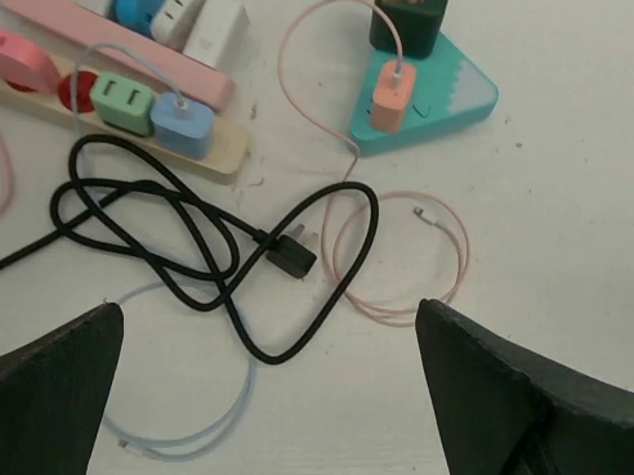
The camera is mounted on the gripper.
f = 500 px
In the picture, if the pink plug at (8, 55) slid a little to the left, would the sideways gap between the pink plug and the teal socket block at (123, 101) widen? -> Yes.
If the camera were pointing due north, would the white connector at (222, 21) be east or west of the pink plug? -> East.
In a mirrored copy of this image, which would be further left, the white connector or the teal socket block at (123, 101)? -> The white connector.
